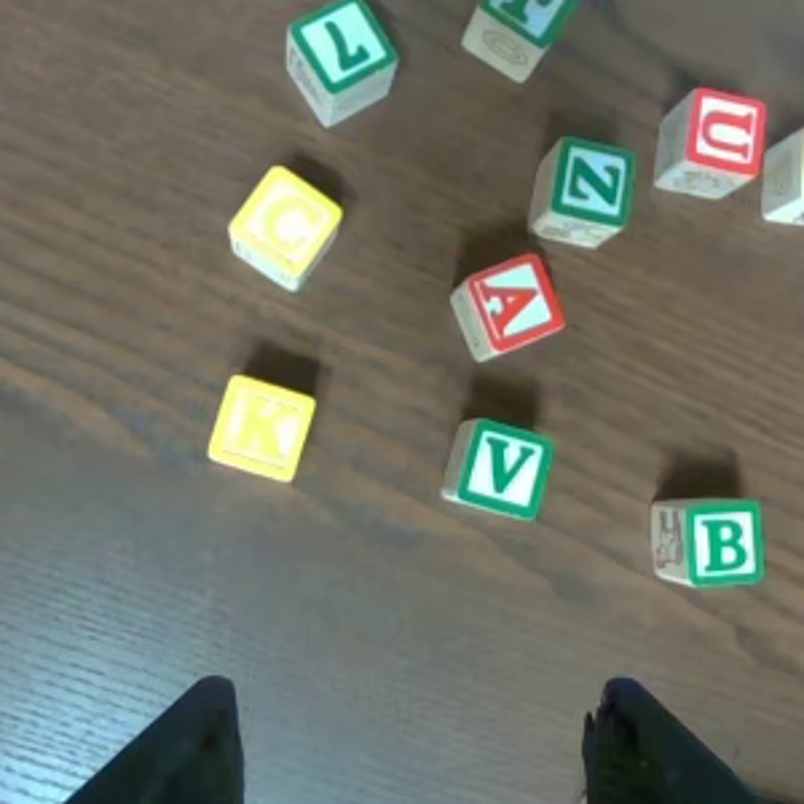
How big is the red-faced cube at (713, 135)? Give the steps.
Physical span ≈ 3.9 cm
Edge pixels: (702, 197), (721, 94)
Apparent span = √((721 - 702)² + (197 - 94)²) = 105 px
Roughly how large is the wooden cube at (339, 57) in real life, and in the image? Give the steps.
Physical span ≈ 3.6 cm
Edge pixels: (315, 11), (365, 105)
Apparent span = √((365 - 315)² + (105 - 11)²) = 106 px
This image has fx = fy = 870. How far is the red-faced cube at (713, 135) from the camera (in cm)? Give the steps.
Depth = focal length × physical span / apparent span = 870 × 3.9 / 105 = 32.3 cm
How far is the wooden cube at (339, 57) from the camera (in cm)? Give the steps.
Depth = focal length × physical span / apparent span = 870 × 3.6 / 106 = 29.5 cm
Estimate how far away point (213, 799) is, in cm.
8.3
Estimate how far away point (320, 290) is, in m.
0.333
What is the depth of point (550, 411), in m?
0.344
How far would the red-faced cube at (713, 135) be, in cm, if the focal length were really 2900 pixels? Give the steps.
Depth = focal length × physical span / apparent span = 2900 × 3.9 / 105 = 107.7 cm
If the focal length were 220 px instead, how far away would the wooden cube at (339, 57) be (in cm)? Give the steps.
Depth = focal length × physical span / apparent span = 220 × 3.6 / 106 = 7.5 cm
